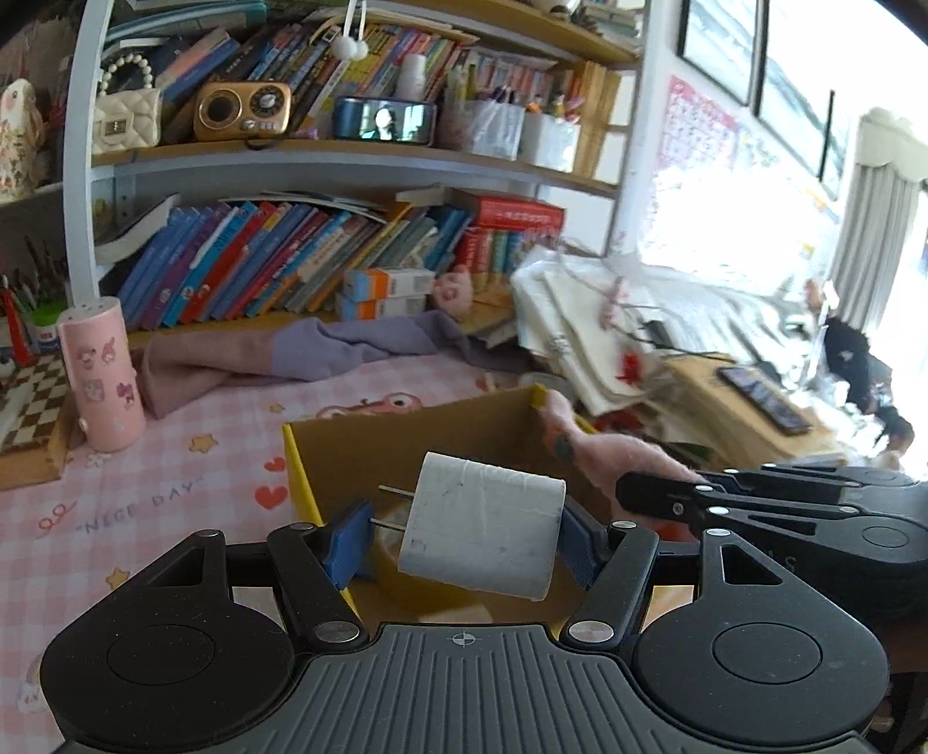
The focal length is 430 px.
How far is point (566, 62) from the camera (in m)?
0.644
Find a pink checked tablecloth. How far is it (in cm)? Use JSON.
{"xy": [145, 493], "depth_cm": 33.9}
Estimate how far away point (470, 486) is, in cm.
13.0
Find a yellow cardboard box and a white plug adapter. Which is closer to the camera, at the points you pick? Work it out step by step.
Yellow cardboard box: at (302, 482), depth ~ 24.9 cm
White plug adapter: at (485, 534), depth ~ 12.5 cm
Compare the depths: 12.5 < 24.9
Answer: white plug adapter
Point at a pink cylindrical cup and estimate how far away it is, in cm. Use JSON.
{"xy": [102, 374], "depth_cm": 33.4}
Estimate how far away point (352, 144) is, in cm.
52.0
